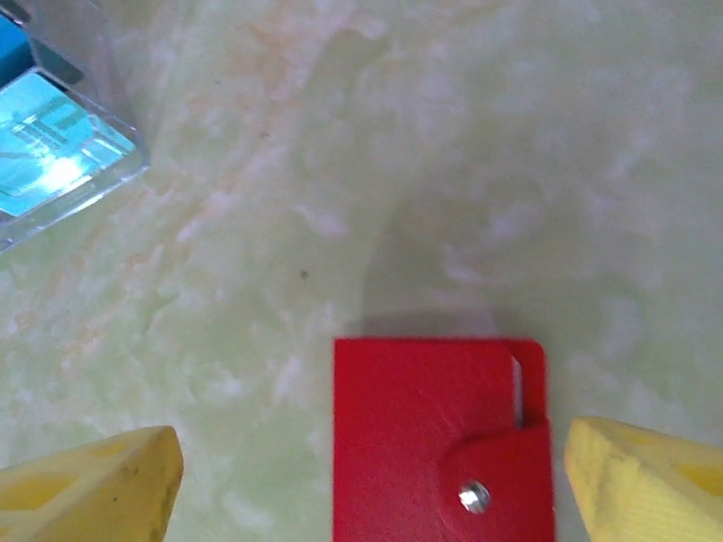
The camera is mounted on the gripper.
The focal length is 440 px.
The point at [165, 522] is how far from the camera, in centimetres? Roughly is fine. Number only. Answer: 9
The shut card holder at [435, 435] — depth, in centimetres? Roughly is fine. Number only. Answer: 16
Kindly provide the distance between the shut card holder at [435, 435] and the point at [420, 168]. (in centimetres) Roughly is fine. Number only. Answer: 11
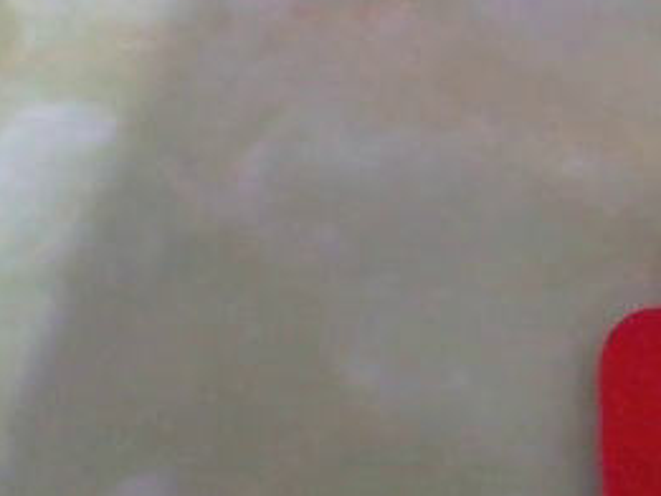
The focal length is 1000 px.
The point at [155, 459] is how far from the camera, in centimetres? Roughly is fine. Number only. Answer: 10
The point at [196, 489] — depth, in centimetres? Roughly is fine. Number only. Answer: 10
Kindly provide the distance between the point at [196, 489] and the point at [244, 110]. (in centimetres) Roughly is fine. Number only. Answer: 4
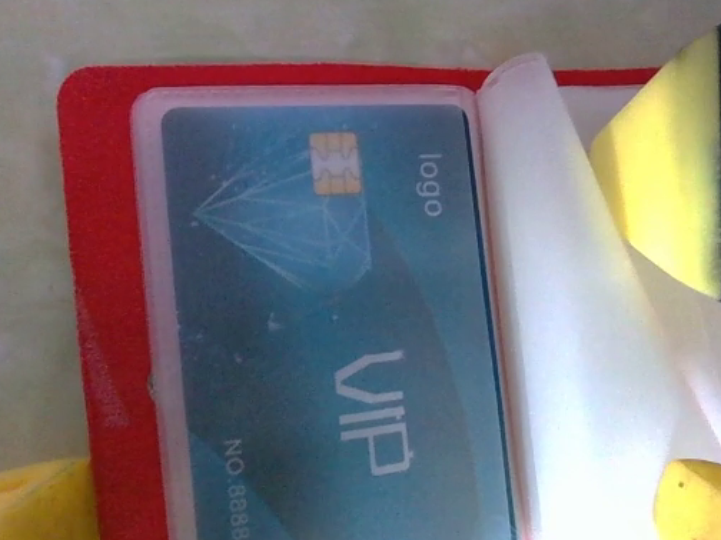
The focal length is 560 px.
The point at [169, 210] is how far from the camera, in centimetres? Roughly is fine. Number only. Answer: 9
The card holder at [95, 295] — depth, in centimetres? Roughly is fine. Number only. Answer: 9
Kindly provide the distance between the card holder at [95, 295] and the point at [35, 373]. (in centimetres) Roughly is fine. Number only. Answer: 2
